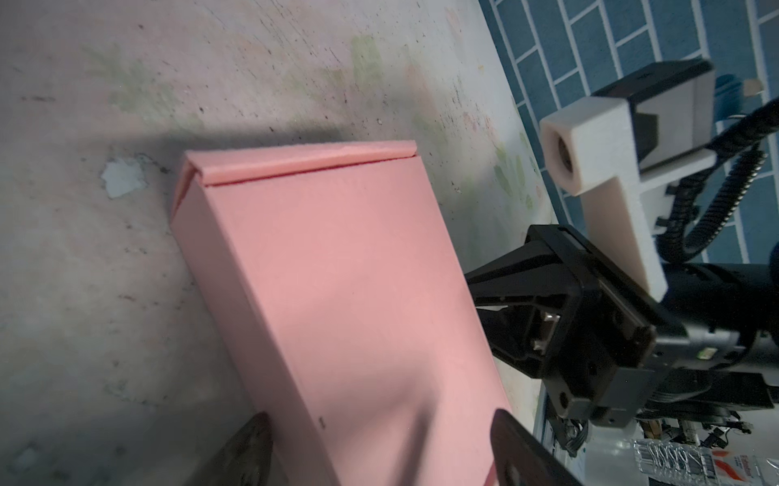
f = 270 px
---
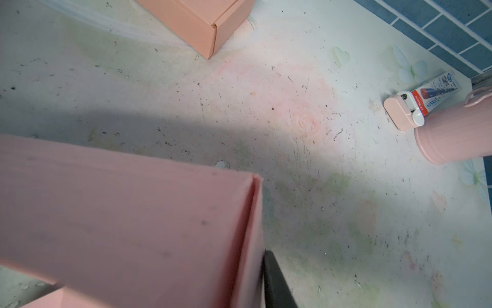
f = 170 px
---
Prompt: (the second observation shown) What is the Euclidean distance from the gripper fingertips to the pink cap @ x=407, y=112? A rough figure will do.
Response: Around 36 cm.

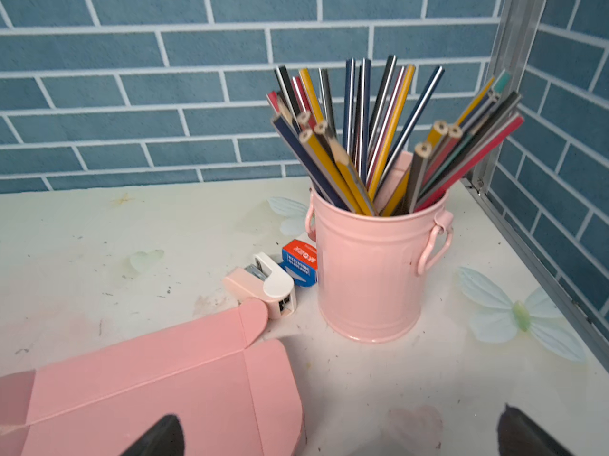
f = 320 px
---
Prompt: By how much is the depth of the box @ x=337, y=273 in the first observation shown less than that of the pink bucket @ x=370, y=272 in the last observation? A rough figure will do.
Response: 13 cm.

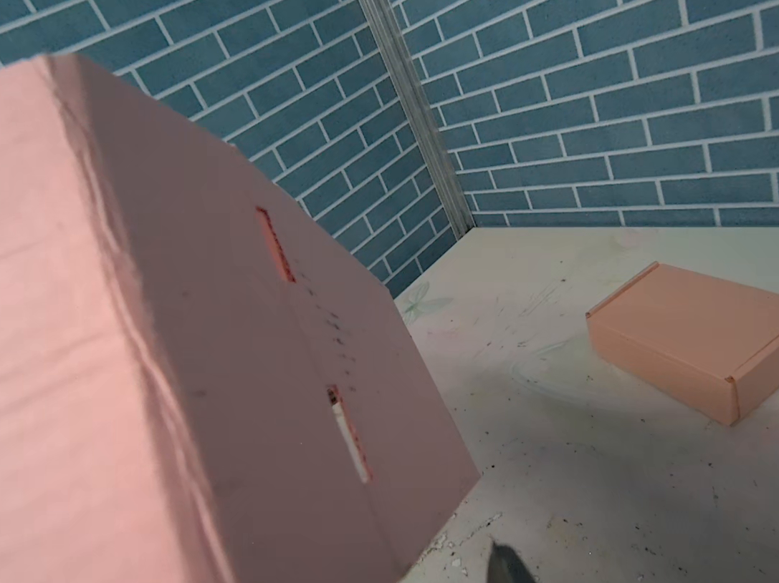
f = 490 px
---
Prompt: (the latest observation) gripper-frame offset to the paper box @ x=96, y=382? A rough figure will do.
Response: Left 4 cm, up 5 cm, back 1 cm.

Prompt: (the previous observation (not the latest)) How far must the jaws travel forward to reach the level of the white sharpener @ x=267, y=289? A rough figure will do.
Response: Around 16 cm.

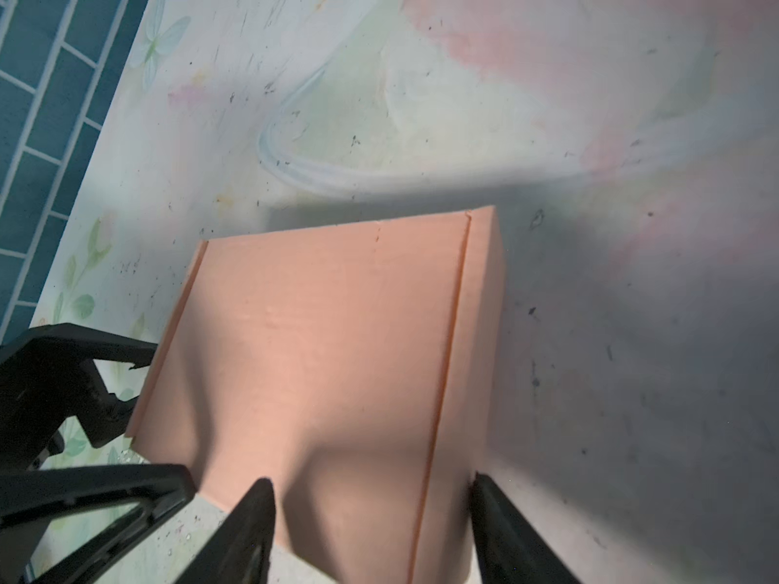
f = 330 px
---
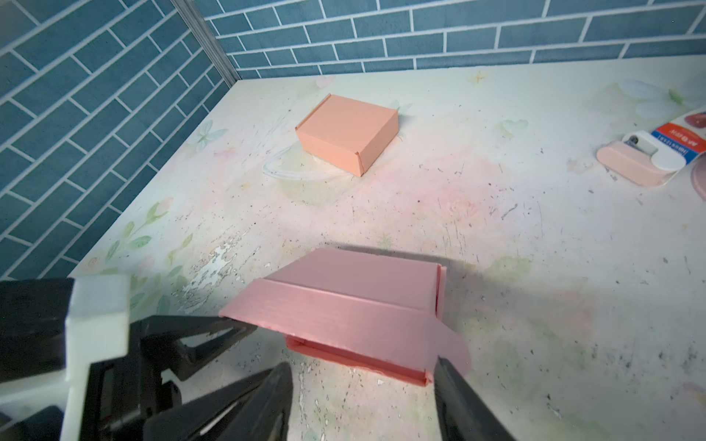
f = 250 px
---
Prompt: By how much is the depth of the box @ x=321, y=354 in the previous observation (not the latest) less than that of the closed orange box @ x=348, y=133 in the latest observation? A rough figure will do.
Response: 29 cm.

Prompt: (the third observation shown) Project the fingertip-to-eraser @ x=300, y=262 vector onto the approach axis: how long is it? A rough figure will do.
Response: Around 21 cm.

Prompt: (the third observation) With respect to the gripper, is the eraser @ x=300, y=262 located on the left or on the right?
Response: Left.

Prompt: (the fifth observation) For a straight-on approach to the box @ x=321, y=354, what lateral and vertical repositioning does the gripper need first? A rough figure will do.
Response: Left 1 cm, up 2 cm.

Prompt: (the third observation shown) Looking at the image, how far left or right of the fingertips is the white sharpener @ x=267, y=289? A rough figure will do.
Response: Left 5 cm.

